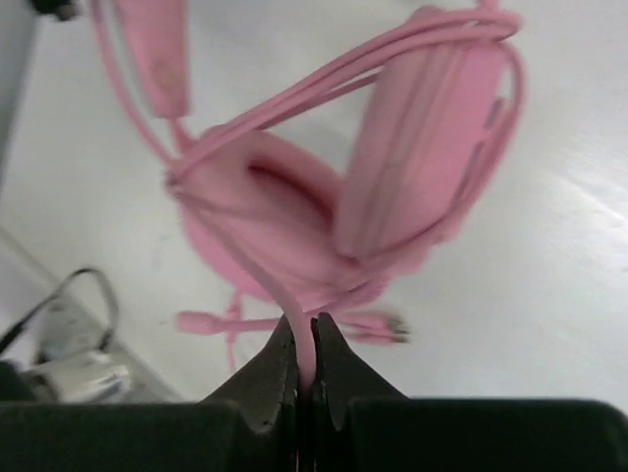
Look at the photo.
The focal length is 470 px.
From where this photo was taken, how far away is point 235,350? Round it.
47 centimeters.
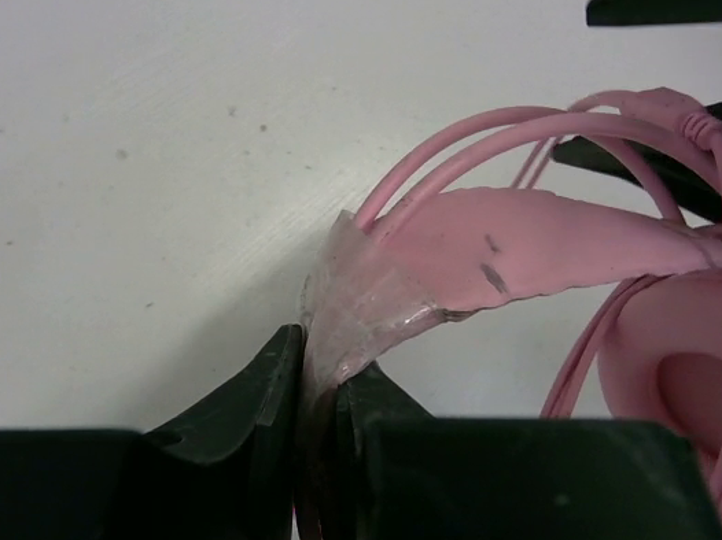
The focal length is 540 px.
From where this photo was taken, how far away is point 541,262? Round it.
12 centimeters.
